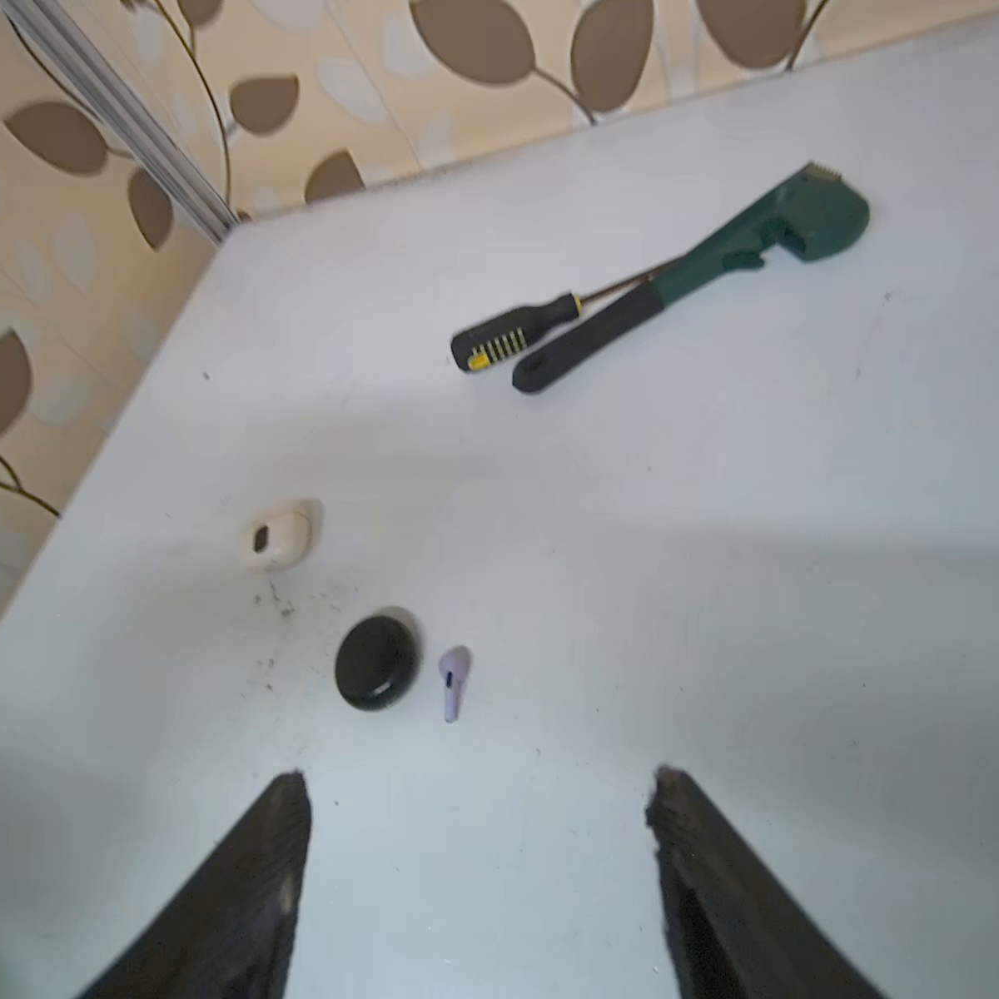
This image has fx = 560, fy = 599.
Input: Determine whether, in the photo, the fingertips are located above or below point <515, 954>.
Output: above
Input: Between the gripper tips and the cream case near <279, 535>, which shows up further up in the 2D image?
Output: the cream case near <279, 535>
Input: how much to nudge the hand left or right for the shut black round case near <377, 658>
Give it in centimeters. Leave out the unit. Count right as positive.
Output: -5.4
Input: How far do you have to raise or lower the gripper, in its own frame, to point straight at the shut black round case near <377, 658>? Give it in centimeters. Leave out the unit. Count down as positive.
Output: 13.4
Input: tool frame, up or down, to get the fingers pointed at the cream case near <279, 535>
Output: down
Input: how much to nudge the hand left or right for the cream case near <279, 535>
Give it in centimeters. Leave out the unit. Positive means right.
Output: -13.3
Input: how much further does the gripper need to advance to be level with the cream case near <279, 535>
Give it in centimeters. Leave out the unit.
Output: 26.8
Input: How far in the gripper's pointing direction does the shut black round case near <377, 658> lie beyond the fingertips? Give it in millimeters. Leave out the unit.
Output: 176
